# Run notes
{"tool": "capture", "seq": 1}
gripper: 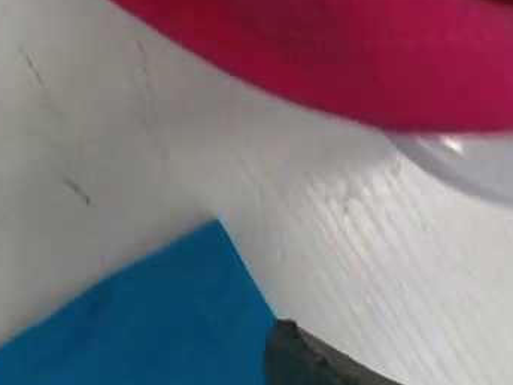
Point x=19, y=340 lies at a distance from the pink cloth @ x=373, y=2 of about 0.165 meters.
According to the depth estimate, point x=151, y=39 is 0.210 meters from the camera.
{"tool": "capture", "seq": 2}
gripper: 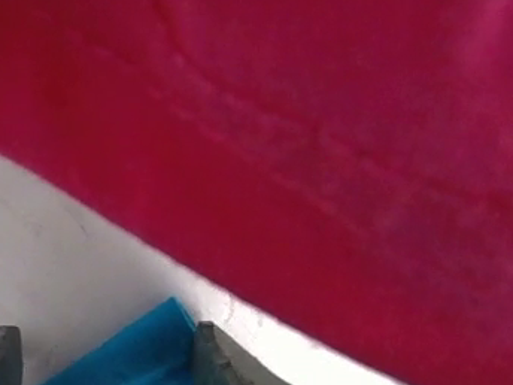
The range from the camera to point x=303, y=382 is 0.162 meters.
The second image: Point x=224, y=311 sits 0.154 meters from the camera.
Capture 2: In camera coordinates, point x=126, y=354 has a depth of 0.148 meters.
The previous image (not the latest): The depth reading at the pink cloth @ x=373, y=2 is 0.095 meters.
